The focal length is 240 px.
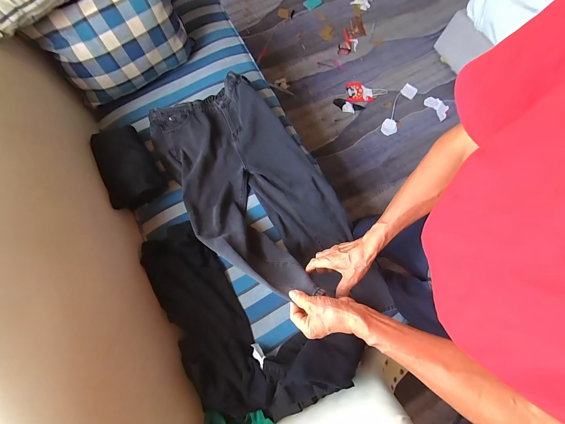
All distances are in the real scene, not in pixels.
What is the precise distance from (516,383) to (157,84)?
3.739 feet

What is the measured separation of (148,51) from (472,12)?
138.1cm

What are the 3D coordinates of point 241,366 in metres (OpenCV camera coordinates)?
(-0.113, 0.424, 0.670)

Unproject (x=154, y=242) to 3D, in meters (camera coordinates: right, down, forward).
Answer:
(-0.401, 0.097, 0.768)

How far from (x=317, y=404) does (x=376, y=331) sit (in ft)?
1.393

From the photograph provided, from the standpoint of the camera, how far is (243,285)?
78.9 centimetres

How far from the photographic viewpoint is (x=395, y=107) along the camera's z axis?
1.358 m

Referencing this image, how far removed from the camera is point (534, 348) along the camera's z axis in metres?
0.200

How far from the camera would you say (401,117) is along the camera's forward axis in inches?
53.06

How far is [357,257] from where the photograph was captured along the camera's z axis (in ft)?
1.472

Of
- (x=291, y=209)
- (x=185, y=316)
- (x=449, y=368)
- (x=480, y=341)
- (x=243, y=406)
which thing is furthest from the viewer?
(x=291, y=209)

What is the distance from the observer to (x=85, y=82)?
79.3 cm

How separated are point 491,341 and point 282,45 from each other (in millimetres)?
1677

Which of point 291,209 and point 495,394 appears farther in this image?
point 291,209

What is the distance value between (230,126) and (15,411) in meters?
0.850

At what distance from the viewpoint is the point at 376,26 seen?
143.1 centimetres

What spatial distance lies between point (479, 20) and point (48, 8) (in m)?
1.581

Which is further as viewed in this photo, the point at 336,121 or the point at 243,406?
the point at 336,121

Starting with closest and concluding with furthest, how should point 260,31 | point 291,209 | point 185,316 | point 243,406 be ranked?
point 243,406 < point 185,316 < point 291,209 < point 260,31

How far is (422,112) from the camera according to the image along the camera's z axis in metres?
1.349

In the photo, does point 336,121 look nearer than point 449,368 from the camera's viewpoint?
No

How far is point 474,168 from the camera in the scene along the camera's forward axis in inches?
10.32

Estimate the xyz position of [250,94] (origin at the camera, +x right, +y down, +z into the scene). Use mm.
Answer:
(-116, -426, 887)
